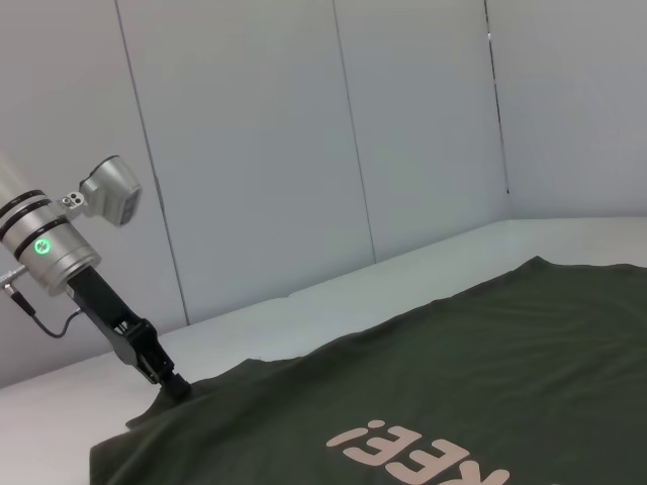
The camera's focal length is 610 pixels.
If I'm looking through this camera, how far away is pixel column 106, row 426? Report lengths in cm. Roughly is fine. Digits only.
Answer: 59
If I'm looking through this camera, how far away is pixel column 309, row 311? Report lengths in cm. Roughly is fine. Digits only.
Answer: 89
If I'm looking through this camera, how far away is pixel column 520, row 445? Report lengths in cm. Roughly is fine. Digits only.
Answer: 41
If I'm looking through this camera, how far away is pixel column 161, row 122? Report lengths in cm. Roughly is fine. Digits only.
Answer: 95
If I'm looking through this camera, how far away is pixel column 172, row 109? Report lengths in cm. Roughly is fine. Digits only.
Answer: 96
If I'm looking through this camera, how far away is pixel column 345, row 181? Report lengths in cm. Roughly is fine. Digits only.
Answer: 115
